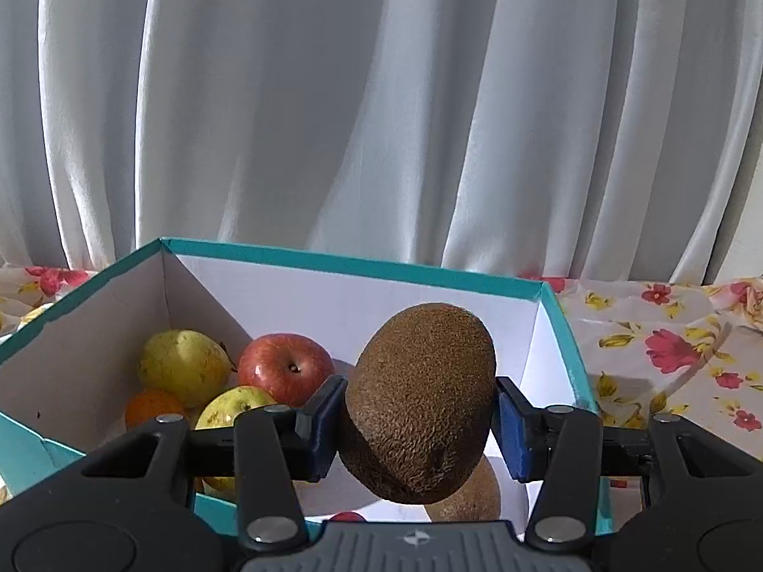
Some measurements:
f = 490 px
Does `assert z(the kiwi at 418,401) <= z(the red apple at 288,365)` pass, with z the distance along the camera's optical axis?
yes
In which direction, leftward or rightward from the camera, would a sideways sweep of the kiwi bring it into contact with the red apple?
leftward
Seen from the camera, which direction should I sweep my arm to get from the kiwi over to the red apple: left or right?
left
Compared with the spot now at the image centre, does the box at 48,395 slip out of the picture earlier or later when the camera turns left?
later
